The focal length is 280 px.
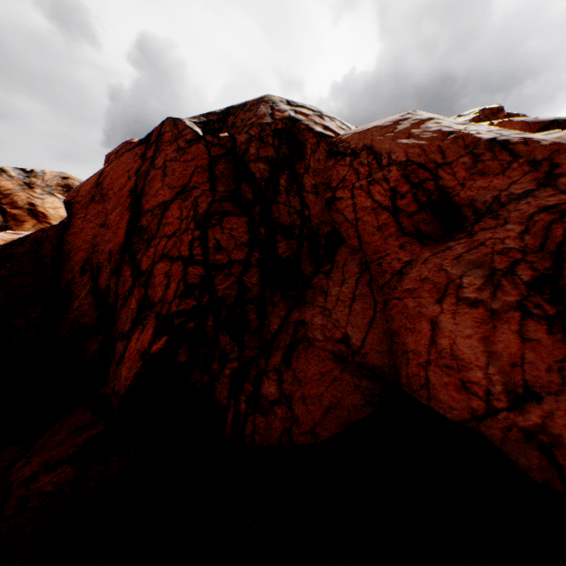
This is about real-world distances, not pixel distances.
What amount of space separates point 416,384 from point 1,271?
44.1 feet

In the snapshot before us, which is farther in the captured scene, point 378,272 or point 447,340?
point 378,272

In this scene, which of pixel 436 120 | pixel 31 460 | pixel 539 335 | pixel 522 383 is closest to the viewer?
pixel 522 383

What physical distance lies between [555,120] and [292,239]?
14.8 meters

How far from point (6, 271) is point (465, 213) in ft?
48.3

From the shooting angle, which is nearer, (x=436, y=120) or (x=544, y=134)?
(x=544, y=134)

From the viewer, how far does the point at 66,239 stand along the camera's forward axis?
445 inches

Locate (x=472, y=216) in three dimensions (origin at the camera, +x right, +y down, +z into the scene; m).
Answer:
(4.91, -1.73, 7.32)

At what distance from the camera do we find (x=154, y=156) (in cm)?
1090

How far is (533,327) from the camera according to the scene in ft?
17.3

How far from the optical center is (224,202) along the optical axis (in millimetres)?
8836

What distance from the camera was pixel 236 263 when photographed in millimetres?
7945

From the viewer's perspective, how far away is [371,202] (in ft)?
28.1

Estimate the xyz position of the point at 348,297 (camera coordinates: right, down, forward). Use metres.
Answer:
(1.87, 0.42, 8.13)

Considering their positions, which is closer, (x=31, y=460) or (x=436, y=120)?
(x=31, y=460)

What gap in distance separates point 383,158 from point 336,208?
2.00m

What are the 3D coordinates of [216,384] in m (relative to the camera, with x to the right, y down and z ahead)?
(-1.65, 2.50, 6.99)

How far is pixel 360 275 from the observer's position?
8.48 metres

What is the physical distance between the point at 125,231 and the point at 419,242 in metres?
9.51

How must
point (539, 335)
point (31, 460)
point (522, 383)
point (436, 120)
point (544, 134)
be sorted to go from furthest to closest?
point (436, 120)
point (544, 134)
point (31, 460)
point (539, 335)
point (522, 383)

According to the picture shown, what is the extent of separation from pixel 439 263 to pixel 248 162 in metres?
6.60

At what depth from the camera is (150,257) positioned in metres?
8.53

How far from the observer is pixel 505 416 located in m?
4.76
